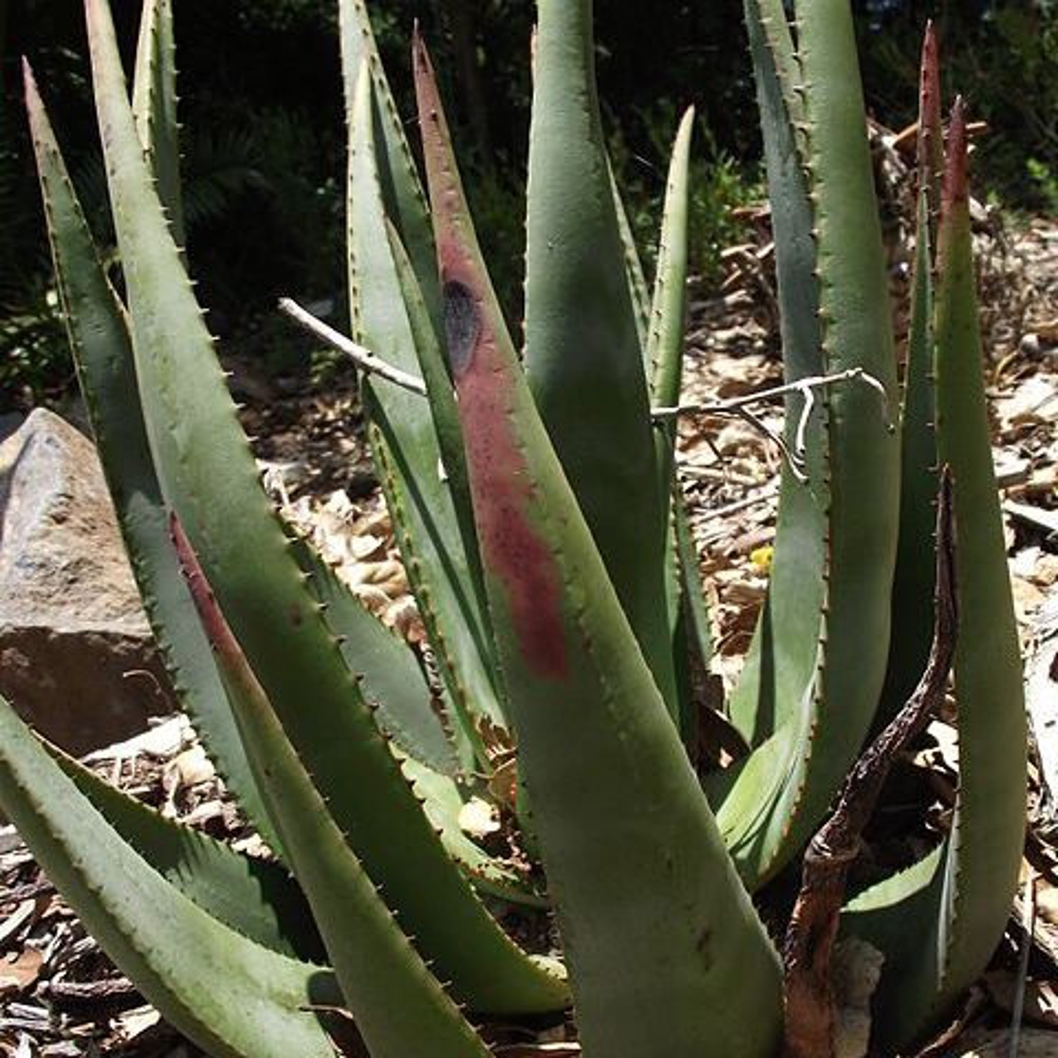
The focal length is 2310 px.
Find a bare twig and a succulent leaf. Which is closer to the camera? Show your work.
Bare twig: at (776, 393), depth ≈ 123.5 cm
Succulent leaf: at (981, 684), depth ≈ 110.1 cm
Comparison: 110.1 < 123.5
Closer to the camera: succulent leaf
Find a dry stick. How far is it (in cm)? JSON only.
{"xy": [770, 395], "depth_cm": 123.3}
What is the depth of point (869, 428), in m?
1.189
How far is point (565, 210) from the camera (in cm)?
117.3
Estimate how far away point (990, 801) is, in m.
1.124
